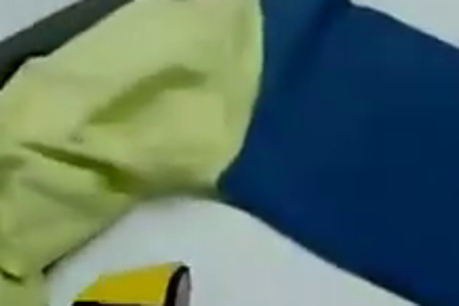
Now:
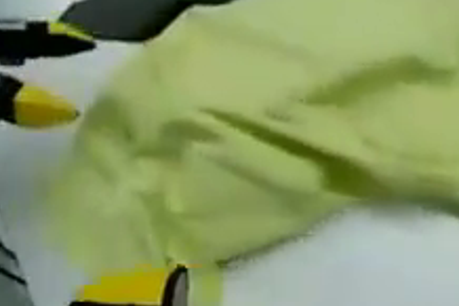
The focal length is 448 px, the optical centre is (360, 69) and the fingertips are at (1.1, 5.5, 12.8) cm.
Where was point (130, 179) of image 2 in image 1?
out of view
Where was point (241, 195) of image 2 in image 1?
[45, 209]
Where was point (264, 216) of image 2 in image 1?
[61, 223]
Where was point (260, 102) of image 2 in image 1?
[68, 131]
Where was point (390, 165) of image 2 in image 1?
[148, 163]
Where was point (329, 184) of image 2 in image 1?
[109, 187]
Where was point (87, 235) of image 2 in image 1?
out of view
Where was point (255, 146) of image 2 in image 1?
[52, 166]
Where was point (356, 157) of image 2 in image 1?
[121, 160]
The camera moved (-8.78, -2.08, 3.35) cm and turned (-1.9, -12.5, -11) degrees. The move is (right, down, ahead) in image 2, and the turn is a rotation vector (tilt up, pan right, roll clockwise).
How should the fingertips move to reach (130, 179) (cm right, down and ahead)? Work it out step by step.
Match in image 1: out of view, so can't triangulate
Estimated depth ≈ 24.6 cm
Right of the camera ≈ -14.2 cm
Down from the camera ≈ 6.8 cm
From the fingertips = (right, down, depth) − fingertips = (-14.2, 6.8, 24.6) − (1.1, 5.5, 12.8) = (-15.3, 1.3, 11.8) cm
Between the fingers? no
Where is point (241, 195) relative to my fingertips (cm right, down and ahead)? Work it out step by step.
Match in image 1: (45, 209)
Lens distortion: too large to triangulate
Estimated depth ≈ 21.1 cm
Right of the camera ≈ -5.9 cm
Down from the camera ≈ 6.2 cm
From the fingertips = (right, down, depth) − fingertips = (-5.9, 6.2, 21.1) − (1.1, 5.5, 12.8) = (-7.0, 0.7, 8.3) cm
Between the fingers? no
